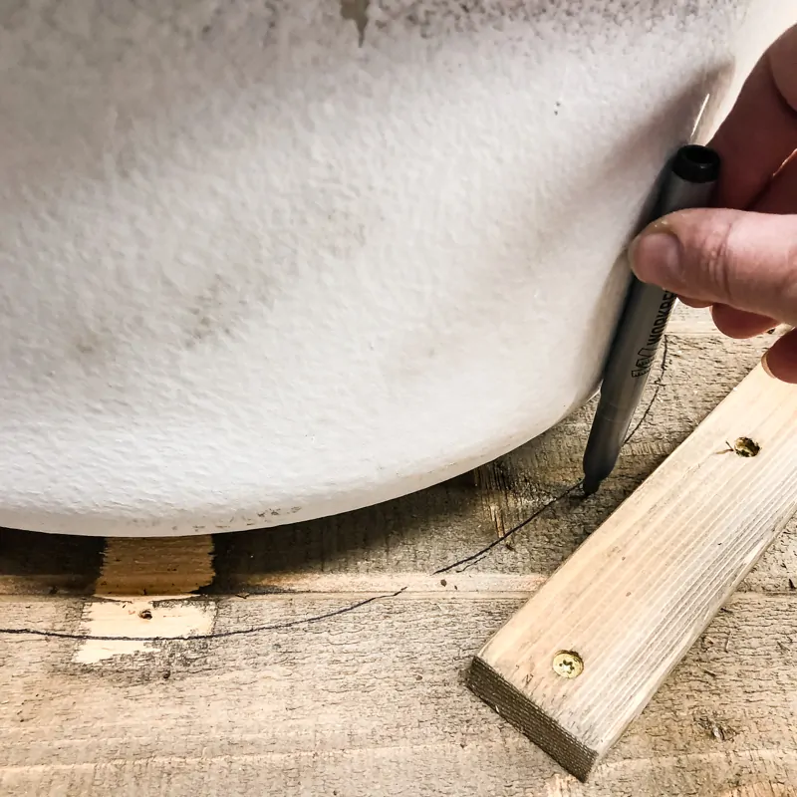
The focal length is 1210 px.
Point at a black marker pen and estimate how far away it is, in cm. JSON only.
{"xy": [644, 324], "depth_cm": 37.5}
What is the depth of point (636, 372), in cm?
39.2
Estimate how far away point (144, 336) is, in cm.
30.9
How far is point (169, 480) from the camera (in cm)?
34.4
